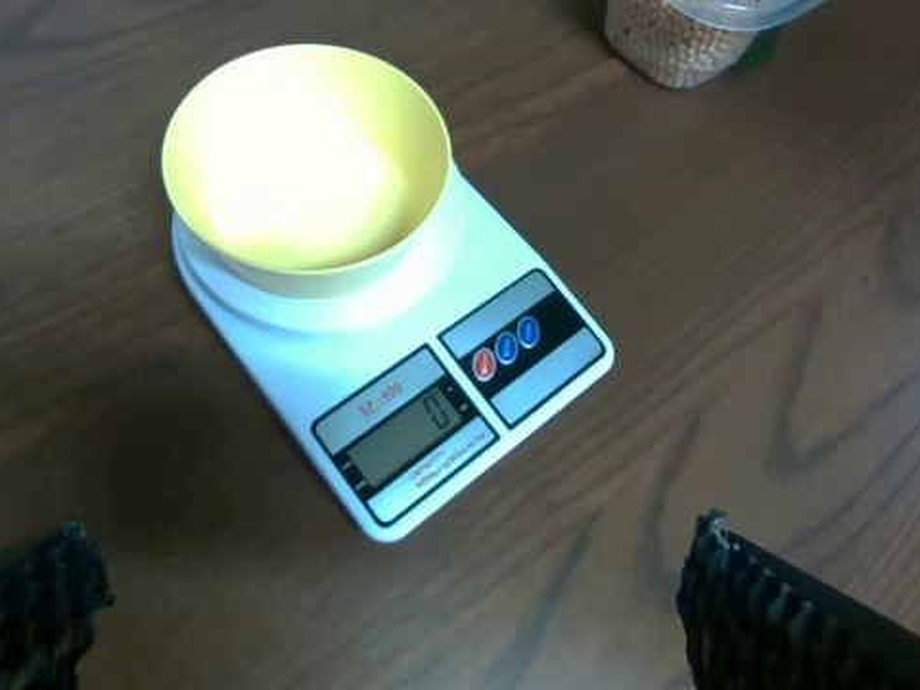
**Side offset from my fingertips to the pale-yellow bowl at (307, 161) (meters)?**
0.044 m left or so.

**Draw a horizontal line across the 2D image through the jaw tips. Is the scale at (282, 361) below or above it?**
The scale at (282, 361) appears above the jaw tips in the 2D image.

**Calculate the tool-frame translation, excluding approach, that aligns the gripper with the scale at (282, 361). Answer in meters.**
Move 0.052 m left and 0.058 m down.

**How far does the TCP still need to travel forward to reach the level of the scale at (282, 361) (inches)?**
That'd be 7.1 in.

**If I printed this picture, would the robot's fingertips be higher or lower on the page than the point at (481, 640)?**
The robot's fingertips are higher in the picture.

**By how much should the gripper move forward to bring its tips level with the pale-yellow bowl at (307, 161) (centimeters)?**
24.3 cm ahead.

